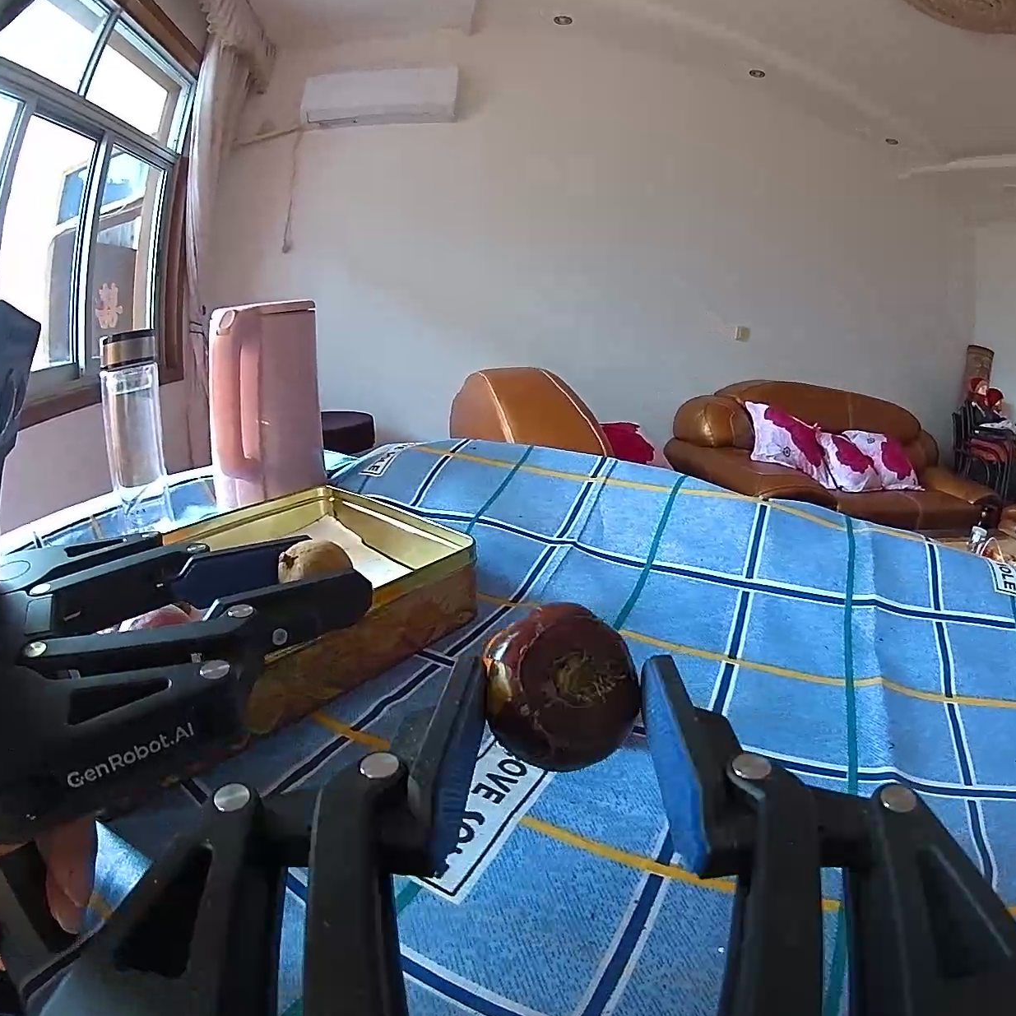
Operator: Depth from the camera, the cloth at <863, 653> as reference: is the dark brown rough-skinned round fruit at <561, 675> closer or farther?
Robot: closer
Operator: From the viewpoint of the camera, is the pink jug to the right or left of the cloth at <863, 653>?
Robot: left
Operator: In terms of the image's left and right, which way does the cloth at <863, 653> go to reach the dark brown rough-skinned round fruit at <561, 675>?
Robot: left
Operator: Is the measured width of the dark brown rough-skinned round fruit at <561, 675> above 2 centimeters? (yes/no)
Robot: yes
